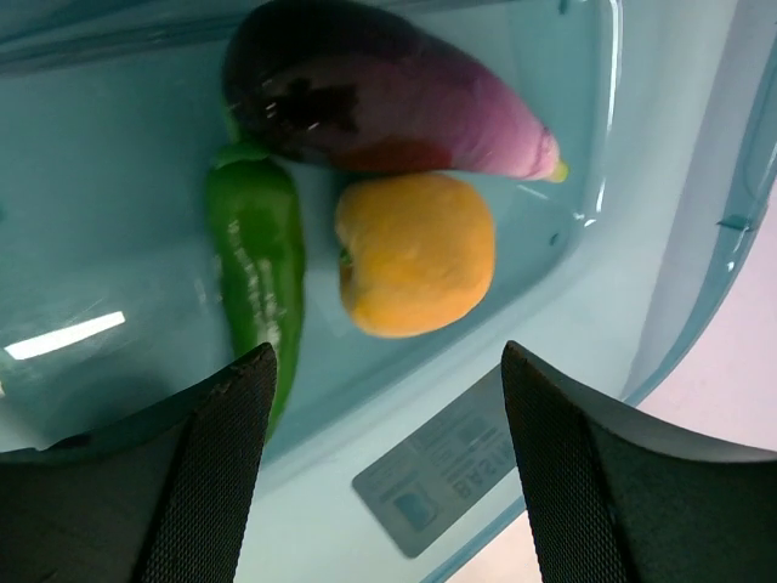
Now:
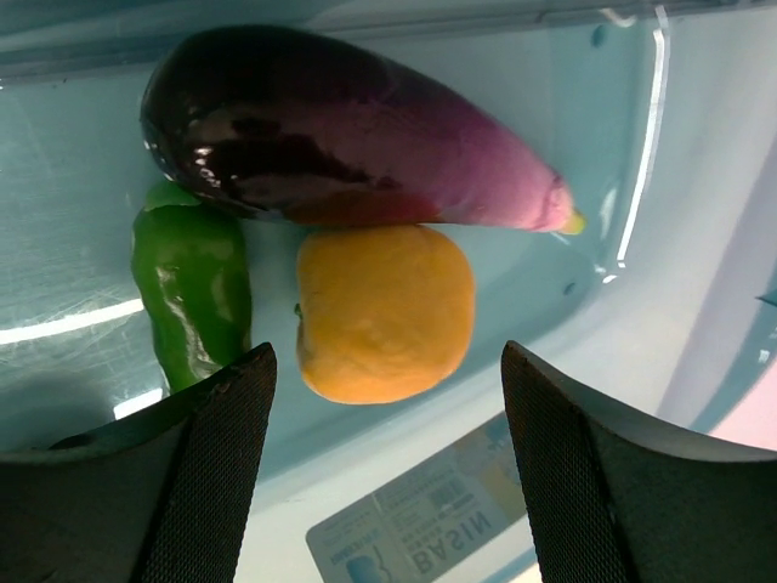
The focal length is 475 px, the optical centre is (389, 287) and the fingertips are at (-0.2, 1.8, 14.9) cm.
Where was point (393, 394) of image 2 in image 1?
[439, 319]
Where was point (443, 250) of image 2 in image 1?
[466, 189]
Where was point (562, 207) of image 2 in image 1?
[552, 152]
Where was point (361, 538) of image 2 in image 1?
[403, 479]
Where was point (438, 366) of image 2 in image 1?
[473, 289]
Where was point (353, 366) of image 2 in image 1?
[404, 294]
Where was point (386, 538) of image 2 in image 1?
[426, 475]
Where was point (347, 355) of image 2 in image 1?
[398, 284]
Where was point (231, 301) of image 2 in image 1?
[289, 247]
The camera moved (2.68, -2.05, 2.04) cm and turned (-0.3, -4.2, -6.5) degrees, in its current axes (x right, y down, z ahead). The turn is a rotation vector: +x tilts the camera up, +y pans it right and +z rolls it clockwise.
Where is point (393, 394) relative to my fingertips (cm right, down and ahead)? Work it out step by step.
Same point in image 1: (439, 319)
Lens distortion: small
Without the rotation = (439, 319) rotated by (0.3, 4.2, 6.5) degrees = (471, 324)
Parallax in x = 471 - 393 = 78 px
Pixels from centre = 471 - 389 = 82 px
Depth = (focal length · move right - pixels from centre · move ahead) / parallax = (475 · 2.68 - 82 · 2.04) / 78 = (1273 - 167.28) / 78 = 1105.72 / 78 = 14.2 cm
Right of the camera = (x - centre x) · depth / focal length = (393 - 389) · 14.2 / 475 = 0.1 cm
Down from the camera = (y - centre y) · depth / focal length = (394 - 287) · 14.2 / 475 = 3.2 cm
Offset = (right, down, depth) - fingertips = (0.1, 3.2, 14.2) - (-0.2, 1.8, 14.9) = (0.3, 1.4, -0.7) cm
Between the fingers? yes
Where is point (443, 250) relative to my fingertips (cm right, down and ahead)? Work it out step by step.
Same point in image 1: (466, 189)
Lens distortion: small
Without the rotation = (466, 189) rotated by (0.3, 4.2, 6.5) degrees = (513, 196)
Parallax in x = 513 - 443 = 70 px
Pixels from centre = 513 - 389 = 124 px
Depth = (focal length · move right - pixels from centre · move ahead) / parallax = (475 · 2.68 - 124 · 2.04) / 70 = (1273 - 252.96) / 70 = 1020.04 / 70 = 14.6 cm
Right of the camera = (x - centre x) · depth / focal length = (443 - 389) · 14.6 / 475 = 1.7 cm
Down from the camera = (y - centre y) · depth / focal length = (250 - 287) · 14.6 / 475 = -1.1 cm
Offset = (right, down, depth) - fingertips = (1.7, -1.1, 14.6) - (-0.2, 1.8, 14.9) = (1.9, -2.9, -0.3) cm
Between the fingers? no
